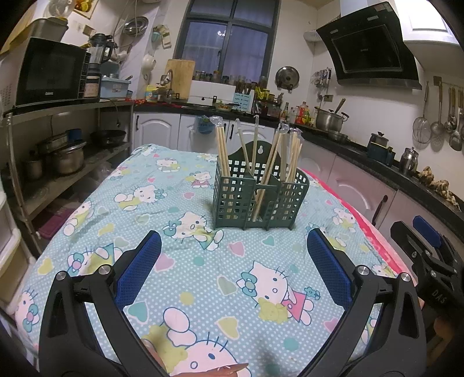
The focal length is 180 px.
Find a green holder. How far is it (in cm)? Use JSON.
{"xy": [234, 202], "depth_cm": 31.8}
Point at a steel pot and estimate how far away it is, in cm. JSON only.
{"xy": [327, 121], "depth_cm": 113.5}
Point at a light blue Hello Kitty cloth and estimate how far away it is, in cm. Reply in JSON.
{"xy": [226, 296], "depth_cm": 19.9}
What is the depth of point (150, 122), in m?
1.33
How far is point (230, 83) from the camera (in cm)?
181.8
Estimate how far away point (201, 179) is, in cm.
52.5
